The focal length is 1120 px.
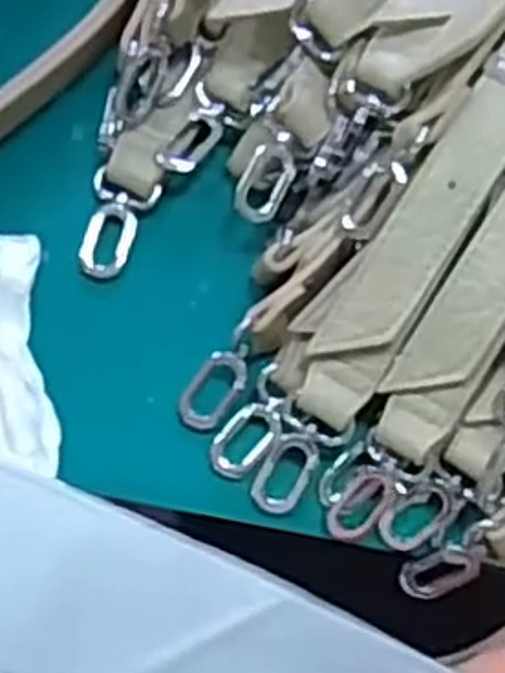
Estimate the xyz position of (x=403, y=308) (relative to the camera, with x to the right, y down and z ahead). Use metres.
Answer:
(0.051, -0.009, 0.378)

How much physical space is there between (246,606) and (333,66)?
208 mm

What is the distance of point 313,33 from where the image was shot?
0.417 m

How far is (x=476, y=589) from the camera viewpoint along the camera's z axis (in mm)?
393

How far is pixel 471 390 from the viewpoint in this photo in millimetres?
378

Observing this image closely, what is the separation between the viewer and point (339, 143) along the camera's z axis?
404 millimetres

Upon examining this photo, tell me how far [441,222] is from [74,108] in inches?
6.08

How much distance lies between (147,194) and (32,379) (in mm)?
83

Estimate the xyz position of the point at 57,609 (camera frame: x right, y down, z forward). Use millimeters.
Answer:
(-51, 72, 291)

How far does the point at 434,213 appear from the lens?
378mm

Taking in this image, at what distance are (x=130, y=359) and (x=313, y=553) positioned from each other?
0.096 m

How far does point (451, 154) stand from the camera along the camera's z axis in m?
0.380

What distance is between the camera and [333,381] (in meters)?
0.386

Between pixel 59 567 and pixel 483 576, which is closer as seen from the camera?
pixel 59 567

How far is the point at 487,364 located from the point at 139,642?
151 millimetres

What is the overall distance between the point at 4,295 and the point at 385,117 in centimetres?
15.1

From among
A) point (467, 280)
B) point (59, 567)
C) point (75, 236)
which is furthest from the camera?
point (75, 236)

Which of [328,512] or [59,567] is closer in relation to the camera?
[59,567]

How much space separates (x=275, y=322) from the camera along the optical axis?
1.282ft

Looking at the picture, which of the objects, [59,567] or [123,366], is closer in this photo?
[59,567]

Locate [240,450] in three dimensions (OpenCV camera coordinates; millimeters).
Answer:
(-4, 41, 400)

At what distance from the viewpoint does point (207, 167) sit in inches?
16.84

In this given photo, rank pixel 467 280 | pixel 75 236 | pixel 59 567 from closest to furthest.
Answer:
pixel 59 567 < pixel 467 280 < pixel 75 236
